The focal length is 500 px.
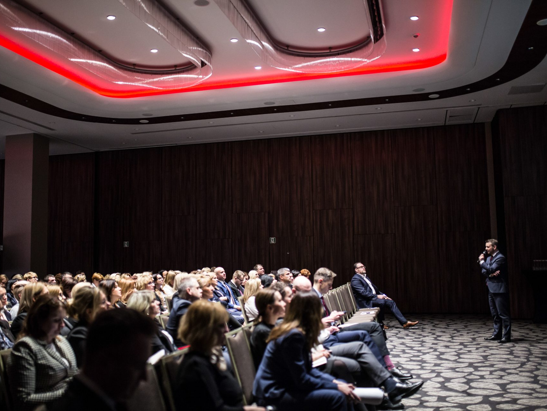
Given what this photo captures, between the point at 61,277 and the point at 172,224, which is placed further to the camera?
the point at 172,224

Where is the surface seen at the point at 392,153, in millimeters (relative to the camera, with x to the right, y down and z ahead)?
(3094, -1361, 12961)

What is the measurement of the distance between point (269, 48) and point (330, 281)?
4.19 metres

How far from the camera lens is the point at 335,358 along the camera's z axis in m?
4.20

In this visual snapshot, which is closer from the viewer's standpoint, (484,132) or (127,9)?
(127,9)

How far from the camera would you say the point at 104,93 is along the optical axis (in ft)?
34.5

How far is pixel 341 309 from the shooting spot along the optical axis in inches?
268

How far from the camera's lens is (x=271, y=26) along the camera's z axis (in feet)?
26.3

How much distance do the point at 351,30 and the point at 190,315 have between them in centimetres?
674

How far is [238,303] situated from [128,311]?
7.29 m

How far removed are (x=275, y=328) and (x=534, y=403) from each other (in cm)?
297

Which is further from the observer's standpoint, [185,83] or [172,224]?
[172,224]

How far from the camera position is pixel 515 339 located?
8221mm

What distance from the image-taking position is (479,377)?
5.68 m

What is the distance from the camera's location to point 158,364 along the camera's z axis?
8.78 feet

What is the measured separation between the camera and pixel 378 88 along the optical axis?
9.89m

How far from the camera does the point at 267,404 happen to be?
314 cm

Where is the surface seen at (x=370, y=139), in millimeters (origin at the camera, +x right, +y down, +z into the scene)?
(2548, -1727, 13137)

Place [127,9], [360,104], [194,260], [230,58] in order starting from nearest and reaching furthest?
[127,9], [230,58], [360,104], [194,260]

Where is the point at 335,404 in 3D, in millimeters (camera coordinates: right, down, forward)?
(380, 1228, 3079)

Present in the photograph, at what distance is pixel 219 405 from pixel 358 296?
6957mm

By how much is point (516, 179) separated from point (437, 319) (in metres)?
3.53

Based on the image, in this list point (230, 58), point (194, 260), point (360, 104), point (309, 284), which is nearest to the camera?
point (309, 284)
